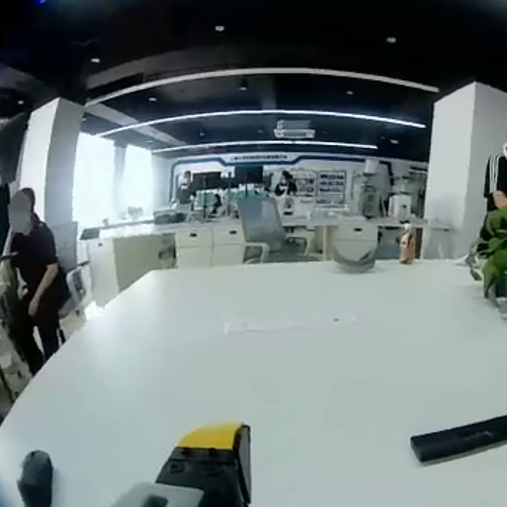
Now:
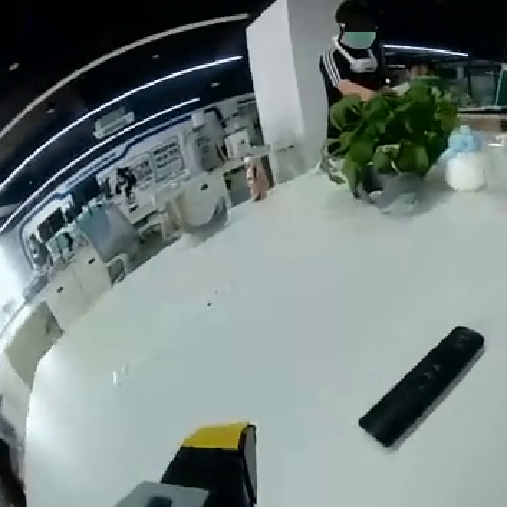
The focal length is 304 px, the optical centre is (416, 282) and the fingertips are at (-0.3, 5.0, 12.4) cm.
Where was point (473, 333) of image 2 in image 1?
out of view
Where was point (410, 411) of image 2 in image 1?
[450, 448]
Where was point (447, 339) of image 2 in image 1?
[502, 418]
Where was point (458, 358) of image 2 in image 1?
[506, 433]
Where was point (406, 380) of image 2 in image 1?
[458, 429]
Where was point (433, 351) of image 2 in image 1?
[487, 420]
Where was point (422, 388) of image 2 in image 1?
[468, 439]
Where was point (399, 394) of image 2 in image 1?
[448, 435]
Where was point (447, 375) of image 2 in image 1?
[491, 439]
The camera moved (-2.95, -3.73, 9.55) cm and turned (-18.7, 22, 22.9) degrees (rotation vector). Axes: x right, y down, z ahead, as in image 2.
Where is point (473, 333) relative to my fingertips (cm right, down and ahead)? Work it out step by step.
Match in image 1: out of view, so can't triangulate
Depth by eye ≈ 31.1 cm
Right of the camera ≈ 6.0 cm
Down from the camera ≈ 5.4 cm
Offset = (right, down, depth) - fingertips = (6.0, 5.4, 31.1) - (-0.3, 5.0, 12.4) = (6.3, 0.4, 18.7) cm
Between the fingers? no
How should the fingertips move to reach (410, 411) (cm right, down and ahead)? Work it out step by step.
Match in image 1: (450, 448)
Lens distortion: too large to triangulate
Depth by eye ≈ 24.6 cm
Right of the camera ≈ -0.5 cm
Down from the camera ≈ 11.1 cm
Offset = (right, down, depth) - fingertips = (-0.5, 11.1, 24.6) - (-0.3, 5.0, 12.4) = (-0.2, 6.1, 12.2) cm
Between the fingers? no
